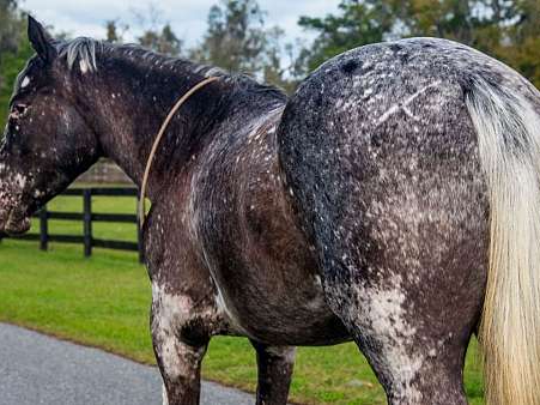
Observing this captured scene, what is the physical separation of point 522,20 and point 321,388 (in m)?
36.7

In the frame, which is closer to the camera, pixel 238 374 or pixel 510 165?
pixel 510 165

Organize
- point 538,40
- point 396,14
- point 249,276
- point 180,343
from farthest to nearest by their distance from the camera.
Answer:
point 396,14, point 538,40, point 180,343, point 249,276

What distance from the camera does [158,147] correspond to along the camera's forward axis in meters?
3.05

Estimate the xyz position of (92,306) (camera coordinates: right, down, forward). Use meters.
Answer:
(-1.99, 1.16, 8.22)

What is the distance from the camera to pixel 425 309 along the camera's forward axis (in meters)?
1.83

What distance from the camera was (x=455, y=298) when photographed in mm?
1836

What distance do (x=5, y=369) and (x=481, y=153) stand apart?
4.69 meters

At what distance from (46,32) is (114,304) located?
546cm

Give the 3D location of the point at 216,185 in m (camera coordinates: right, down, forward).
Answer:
(-0.18, -0.06, 2.42)

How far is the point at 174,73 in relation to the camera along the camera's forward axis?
3118 millimetres

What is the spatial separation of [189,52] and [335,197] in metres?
52.2

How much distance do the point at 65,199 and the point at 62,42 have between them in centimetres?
2720

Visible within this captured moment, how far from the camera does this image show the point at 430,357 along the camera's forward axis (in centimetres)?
183

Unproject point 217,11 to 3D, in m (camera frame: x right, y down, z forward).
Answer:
(-4.77, -17.29, 66.14)

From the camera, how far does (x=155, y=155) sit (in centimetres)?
306

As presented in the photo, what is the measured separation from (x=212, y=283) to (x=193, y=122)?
2.37 feet

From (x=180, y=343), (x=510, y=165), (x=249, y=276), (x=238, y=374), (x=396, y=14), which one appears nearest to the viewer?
(x=510, y=165)

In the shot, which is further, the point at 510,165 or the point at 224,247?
the point at 224,247

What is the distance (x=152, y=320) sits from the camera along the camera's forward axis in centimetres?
280

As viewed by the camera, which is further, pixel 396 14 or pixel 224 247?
pixel 396 14

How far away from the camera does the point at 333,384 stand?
16.4 feet

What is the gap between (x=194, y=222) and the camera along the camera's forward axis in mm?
2530
